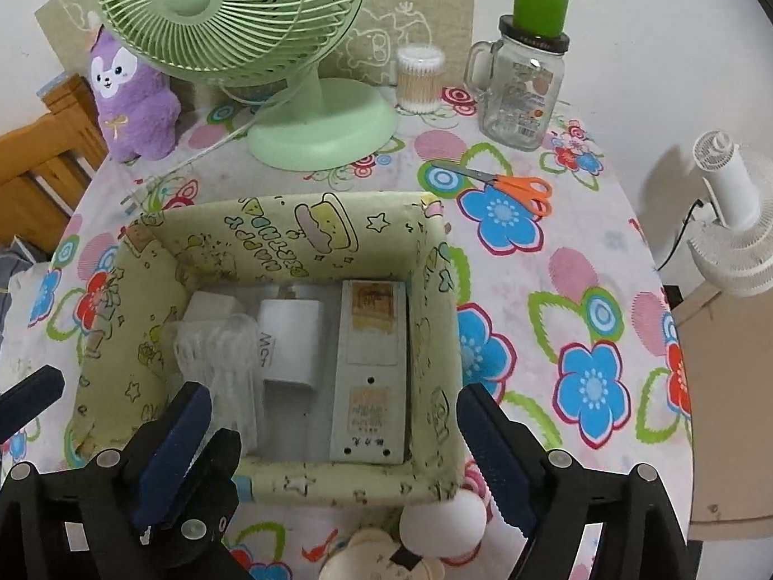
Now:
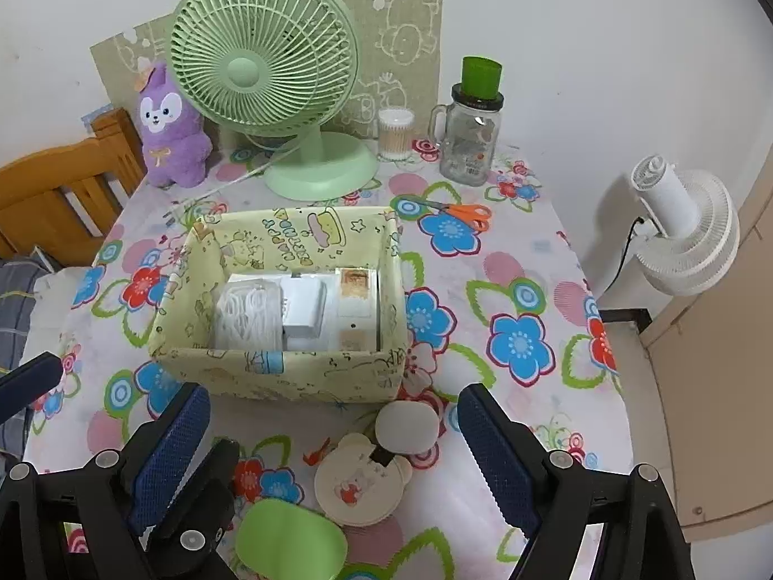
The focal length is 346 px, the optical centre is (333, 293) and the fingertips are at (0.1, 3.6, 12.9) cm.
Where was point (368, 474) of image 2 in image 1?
[387, 579]
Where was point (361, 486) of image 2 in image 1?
out of view
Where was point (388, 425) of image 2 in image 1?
[418, 524]
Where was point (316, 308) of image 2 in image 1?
[314, 349]
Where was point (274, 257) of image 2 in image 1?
[252, 267]
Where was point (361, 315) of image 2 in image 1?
[382, 362]
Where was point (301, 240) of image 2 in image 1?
[288, 244]
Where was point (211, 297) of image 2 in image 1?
[165, 332]
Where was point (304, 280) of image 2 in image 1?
[296, 305]
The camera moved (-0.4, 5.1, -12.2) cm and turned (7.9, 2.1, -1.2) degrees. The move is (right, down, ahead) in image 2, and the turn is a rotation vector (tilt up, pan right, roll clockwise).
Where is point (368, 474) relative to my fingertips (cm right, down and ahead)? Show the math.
Same point in image 1: (387, 579)
Lens distortion: too large to triangulate
Estimated depth ≈ 25.6 cm
Right of the camera ≈ 2.9 cm
Down from the camera ≈ 14.9 cm
Offset = (right, down, depth) - fingertips = (2.9, 14.9, 25.6) - (0.1, 3.6, 12.9) = (2.8, 11.3, 12.7) cm
Is that point where the fingertips would close? no
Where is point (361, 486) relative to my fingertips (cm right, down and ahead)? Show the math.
Same point in image 1: out of view, so can't triangulate
Estimated depth ≈ 25.1 cm
Right of the camera ≈ 2.3 cm
Down from the camera ≈ 15.7 cm
Offset = (right, down, depth) - fingertips = (2.3, 15.7, 25.1) - (0.1, 3.6, 12.9) = (2.2, 12.1, 12.2) cm
Is that point where the fingertips would close? no
